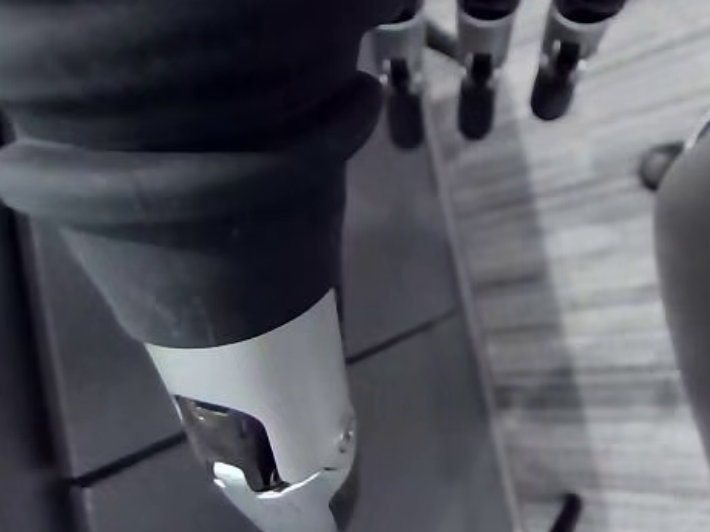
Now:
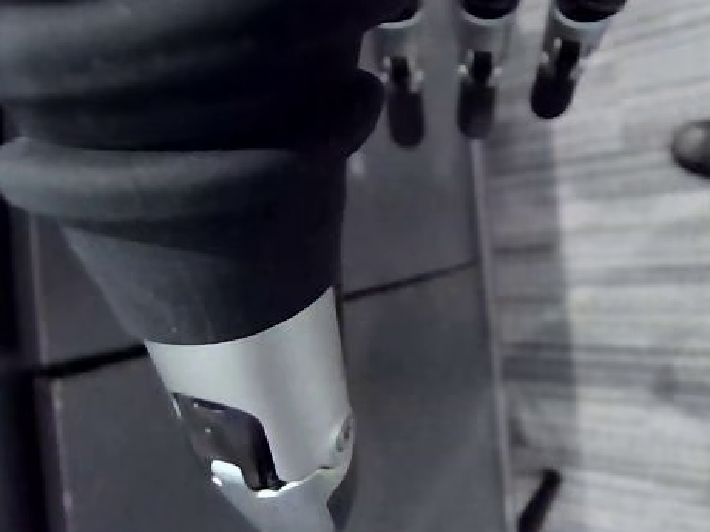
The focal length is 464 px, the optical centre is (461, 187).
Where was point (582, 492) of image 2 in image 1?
[604, 513]
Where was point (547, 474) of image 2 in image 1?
[568, 497]
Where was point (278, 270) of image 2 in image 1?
on the gripper
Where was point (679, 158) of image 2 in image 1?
[647, 181]
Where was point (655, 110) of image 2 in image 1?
[619, 138]
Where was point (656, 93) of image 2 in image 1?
[618, 122]
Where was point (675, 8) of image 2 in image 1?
[624, 43]
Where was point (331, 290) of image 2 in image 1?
on the gripper
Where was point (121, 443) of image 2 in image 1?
[145, 531]
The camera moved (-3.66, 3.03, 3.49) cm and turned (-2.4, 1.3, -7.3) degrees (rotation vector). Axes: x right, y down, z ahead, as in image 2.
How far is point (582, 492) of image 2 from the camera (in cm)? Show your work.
Match in image 1: (604, 513)
Lens distortion: small
With the camera's turn undone = (604, 513) rotated by (2.4, -1.3, 7.3) degrees = (549, 497)
Shift in x = 549 - 582 = -33 px
Pixels from centre = 549 - 461 = 88 px
Depth = (focal length * move right - pixels from centre * move ahead) / shift = (464 * (-3.66) - 88 * 3.49) / (-33) = (-1698.24 - 307.12) / (-33) = -2005.36 / (-33) = 60.8 cm
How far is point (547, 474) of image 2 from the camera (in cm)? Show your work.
Match in image 1: (568, 497)
Lens distortion: small
With the camera's turn undone = (568, 497) rotated by (2.4, -1.3, 7.3) degrees = (517, 478)
Shift in x = 517 - 547 = -30 px
Pixels from centre = 517 - 461 = 56 px
Depth = (focal length * move right - pixels from centre * move ahead) / shift = (464 * (-3.66) - 56 * 3.49) / (-30) = (-1698.24 - 195.44) / (-30) = -1893.68 / (-30) = 63.1 cm
